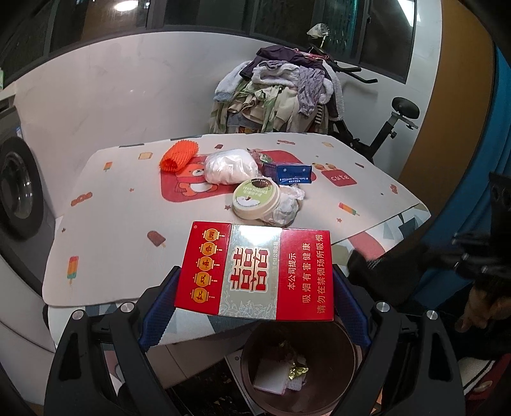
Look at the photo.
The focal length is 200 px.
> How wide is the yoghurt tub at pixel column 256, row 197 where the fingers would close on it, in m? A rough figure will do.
~0.08 meters.
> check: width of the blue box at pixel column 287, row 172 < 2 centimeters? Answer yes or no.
No.
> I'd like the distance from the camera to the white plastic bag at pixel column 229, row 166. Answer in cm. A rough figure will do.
~38 centimeters.
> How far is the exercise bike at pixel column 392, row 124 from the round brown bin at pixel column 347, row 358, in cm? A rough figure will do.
~129 centimeters.
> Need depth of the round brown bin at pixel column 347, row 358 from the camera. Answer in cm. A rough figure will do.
~33 centimeters.
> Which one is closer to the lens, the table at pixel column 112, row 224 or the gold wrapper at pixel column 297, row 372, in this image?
The table.
